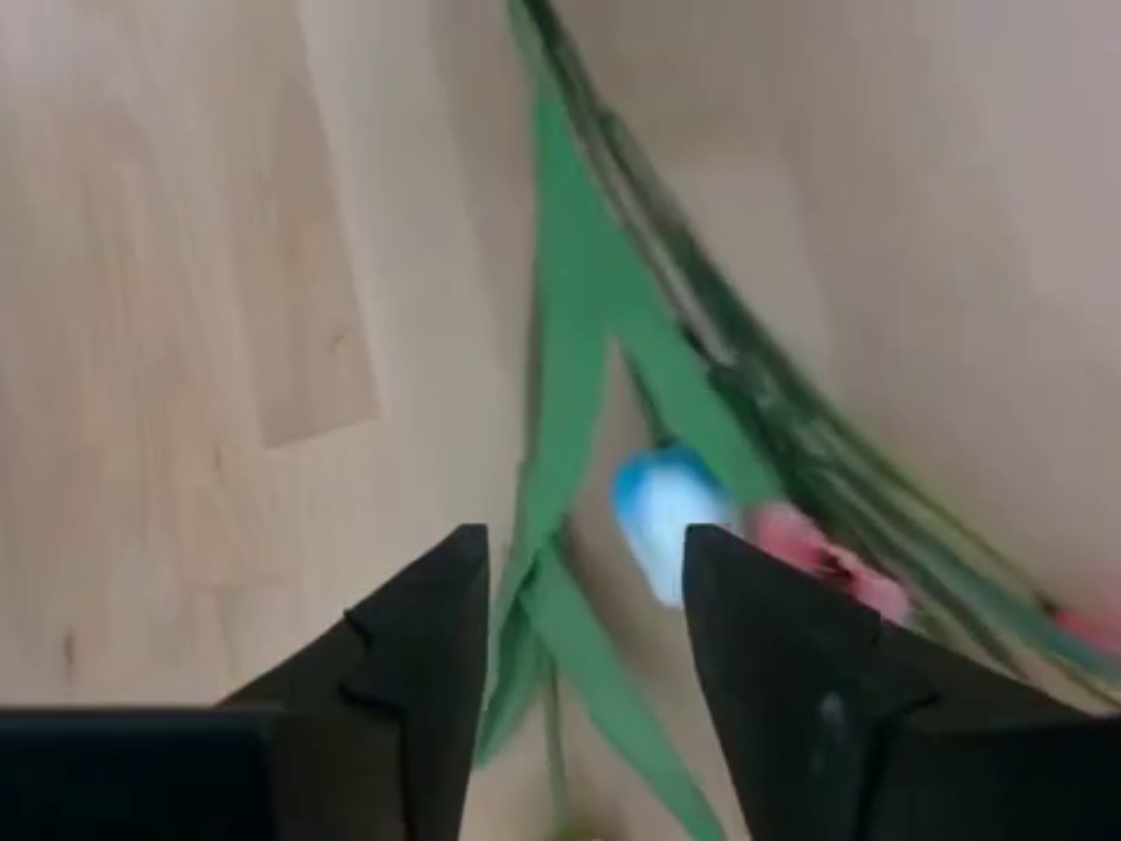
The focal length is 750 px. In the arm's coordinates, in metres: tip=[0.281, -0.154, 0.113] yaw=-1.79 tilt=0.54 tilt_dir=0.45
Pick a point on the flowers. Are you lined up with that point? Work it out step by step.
Flowers: pixel (669, 501)
Going straight down, the gripper lands at: (686, 511)
Gap right in the picture ~ -0.005 m
Gap up in the picture ~ 0.003 m
Picture right, in the arm's axes = (cos(yaw), sin(yaw)) = (cos(-1.79), sin(-1.79)) = (-0.217, -0.976)
Picture up, in the arm's axes = (-sin(yaw), cos(yaw)) = (0.976, -0.217)
Move = gap right * picture right + gap up * picture up = -0.005 * (-0.217, -0.976) + 0.003 * (0.976, -0.217) = (0.004, 0.004) m
Target = tip + move = (0.281, -0.154) + (0.004, 0.004) = (0.285, -0.150) m
Length of the move = sqrt(0.004**2 + 0.004**2) = 0.006 m
Lined up (within 0.02 m)? 0.006 < 0.02, so yes
